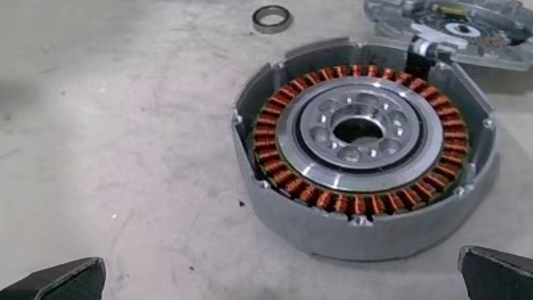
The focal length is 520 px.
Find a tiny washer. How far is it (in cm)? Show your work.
Position in the image: (267, 11)
Opposite edges: (252, 19), (292, 19)
Span in pixels = 292 − 252 = 40 px
Real span ≈ 2.1 cm
Depth = focal length × real span ÷ span in pixels = 520 × 2.1 ÷ 40 = 27.3 cm
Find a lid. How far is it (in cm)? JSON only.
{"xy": [488, 31], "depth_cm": 23.6}
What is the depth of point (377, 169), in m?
0.178
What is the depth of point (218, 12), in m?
0.286
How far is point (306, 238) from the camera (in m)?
0.177
